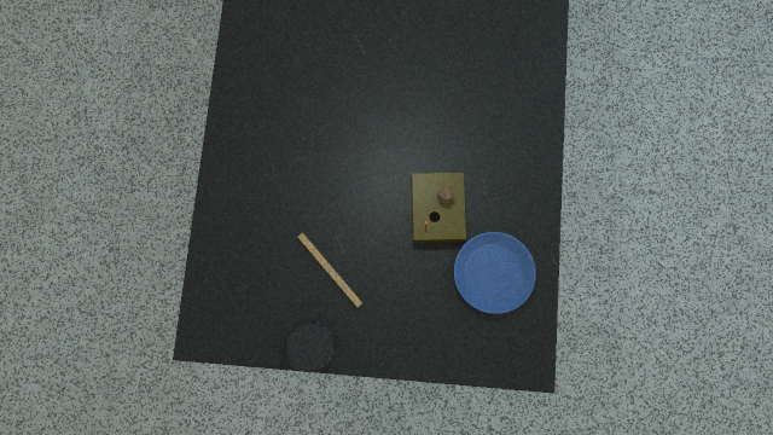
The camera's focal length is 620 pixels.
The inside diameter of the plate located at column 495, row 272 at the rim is 5.5 inches.
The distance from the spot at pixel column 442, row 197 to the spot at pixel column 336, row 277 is 9.4 inches.
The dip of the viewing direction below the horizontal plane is 80°.
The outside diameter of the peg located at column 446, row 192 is 1.0 inches.
